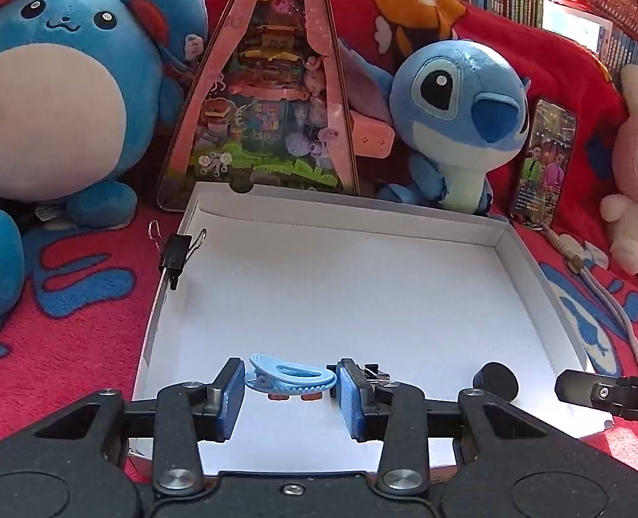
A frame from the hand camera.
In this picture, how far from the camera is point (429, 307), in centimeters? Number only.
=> 28.4
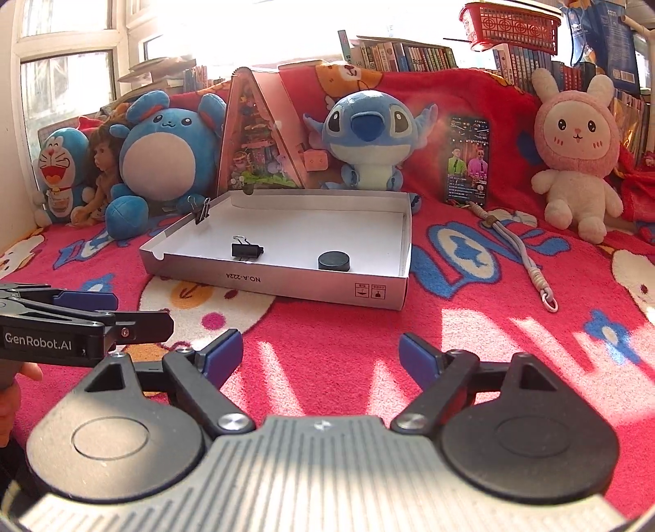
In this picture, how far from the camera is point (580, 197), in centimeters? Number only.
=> 34.4
